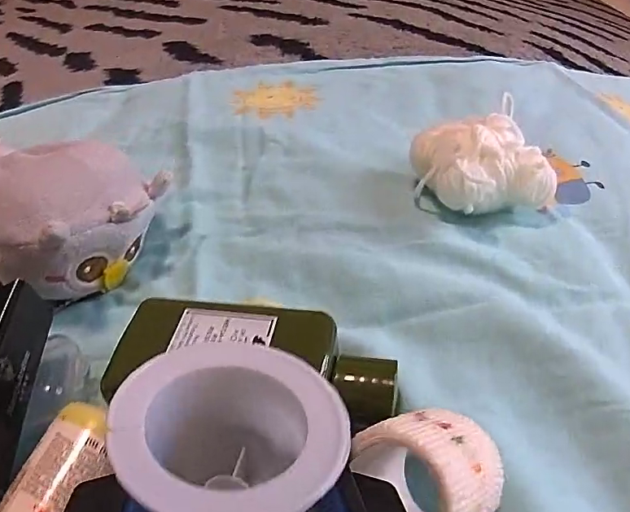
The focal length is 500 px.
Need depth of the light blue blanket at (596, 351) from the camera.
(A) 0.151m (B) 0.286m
A

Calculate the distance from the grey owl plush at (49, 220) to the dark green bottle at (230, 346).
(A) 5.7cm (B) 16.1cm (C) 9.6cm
C

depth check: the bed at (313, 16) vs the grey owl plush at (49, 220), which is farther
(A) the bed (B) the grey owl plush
A

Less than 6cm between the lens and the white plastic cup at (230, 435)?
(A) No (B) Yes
A

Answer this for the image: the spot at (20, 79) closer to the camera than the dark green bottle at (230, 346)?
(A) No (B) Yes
A

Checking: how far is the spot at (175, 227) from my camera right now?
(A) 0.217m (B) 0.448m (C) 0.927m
A

